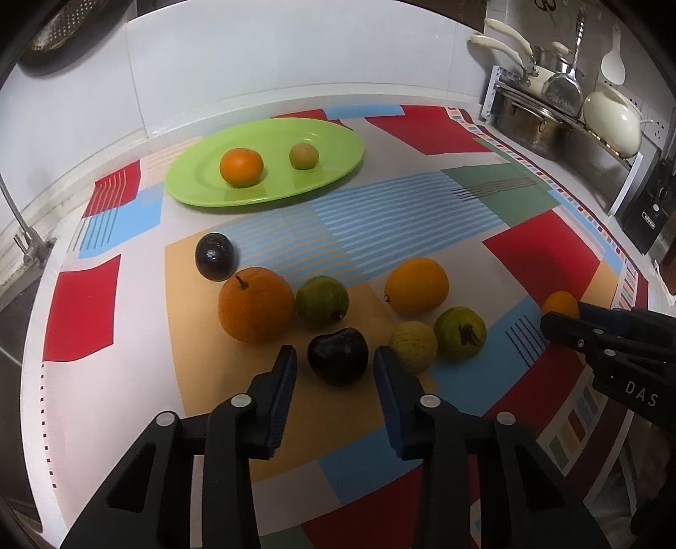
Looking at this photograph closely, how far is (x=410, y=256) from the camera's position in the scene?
17.6cm

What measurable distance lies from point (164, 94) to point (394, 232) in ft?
1.191

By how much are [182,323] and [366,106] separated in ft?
1.418

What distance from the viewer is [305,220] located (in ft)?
0.641

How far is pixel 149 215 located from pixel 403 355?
25.8 centimetres

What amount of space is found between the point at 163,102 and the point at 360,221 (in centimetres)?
33.7

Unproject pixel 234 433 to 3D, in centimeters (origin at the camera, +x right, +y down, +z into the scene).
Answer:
(-2.9, 4.2, 6.1)

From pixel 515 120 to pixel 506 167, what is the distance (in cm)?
25.0

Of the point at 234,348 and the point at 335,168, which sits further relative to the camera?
the point at 335,168

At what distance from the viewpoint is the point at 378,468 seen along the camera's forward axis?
9.7 centimetres

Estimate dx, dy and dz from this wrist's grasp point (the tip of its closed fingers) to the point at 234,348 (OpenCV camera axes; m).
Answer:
(-0.055, -0.001, 0.002)

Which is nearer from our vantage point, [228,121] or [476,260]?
[476,260]

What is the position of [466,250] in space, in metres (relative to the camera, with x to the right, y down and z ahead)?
(0.103, -0.029, 0.183)

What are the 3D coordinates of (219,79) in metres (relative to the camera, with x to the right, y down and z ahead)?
(-0.164, -0.294, 0.251)

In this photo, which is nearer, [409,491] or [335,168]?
[409,491]

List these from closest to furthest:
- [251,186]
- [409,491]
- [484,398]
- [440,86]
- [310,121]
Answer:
[409,491] → [484,398] → [251,186] → [310,121] → [440,86]

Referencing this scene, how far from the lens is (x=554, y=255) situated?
0.189 metres

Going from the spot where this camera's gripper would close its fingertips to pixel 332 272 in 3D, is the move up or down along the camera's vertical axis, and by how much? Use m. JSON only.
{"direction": "up", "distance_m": 0.044}

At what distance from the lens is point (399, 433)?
68mm

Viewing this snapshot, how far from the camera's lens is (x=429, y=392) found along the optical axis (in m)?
0.120

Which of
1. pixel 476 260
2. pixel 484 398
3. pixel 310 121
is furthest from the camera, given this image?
pixel 310 121

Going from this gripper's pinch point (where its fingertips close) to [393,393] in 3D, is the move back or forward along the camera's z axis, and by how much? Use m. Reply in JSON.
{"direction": "back", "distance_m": 0.046}

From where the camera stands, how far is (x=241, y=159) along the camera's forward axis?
195 millimetres

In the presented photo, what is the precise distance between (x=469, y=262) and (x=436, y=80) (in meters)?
0.475

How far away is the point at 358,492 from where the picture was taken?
9.0 centimetres

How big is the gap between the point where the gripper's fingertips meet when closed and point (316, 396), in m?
0.024

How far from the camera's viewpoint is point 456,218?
208 millimetres
